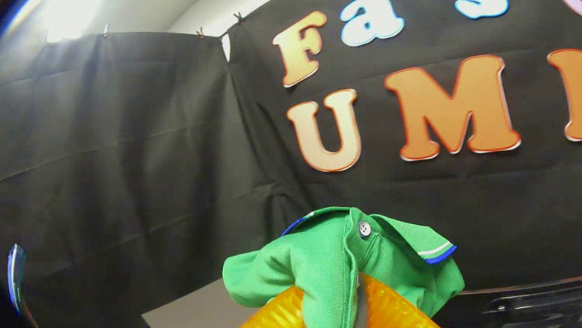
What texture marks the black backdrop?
Creases and wrinkles
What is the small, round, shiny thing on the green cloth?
It looks like a button or snap.
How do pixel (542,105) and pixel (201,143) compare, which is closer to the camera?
Pixel (542,105).
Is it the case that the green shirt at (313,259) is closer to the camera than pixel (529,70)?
Yes.
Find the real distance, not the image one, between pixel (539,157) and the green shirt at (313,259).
~0.748 m.
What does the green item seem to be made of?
It seems to be made of fabric.
